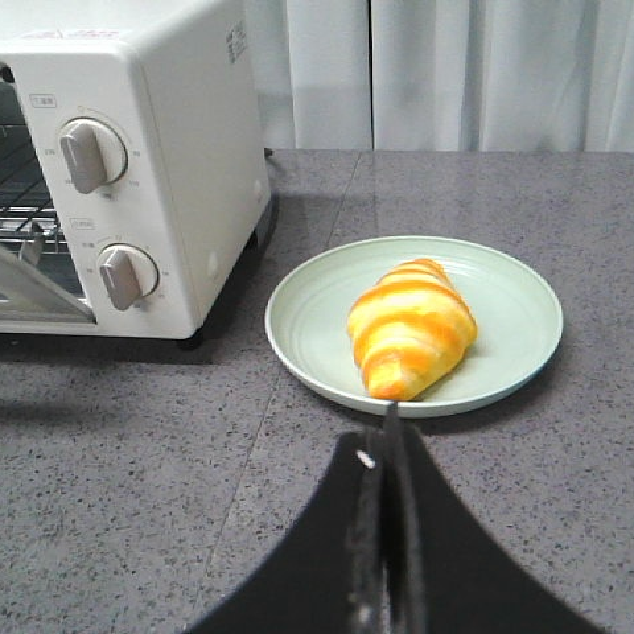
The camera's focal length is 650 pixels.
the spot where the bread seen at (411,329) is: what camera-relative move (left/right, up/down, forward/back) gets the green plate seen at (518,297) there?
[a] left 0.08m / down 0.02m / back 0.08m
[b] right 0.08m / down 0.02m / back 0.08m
[a]
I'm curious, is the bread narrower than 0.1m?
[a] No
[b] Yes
[b]
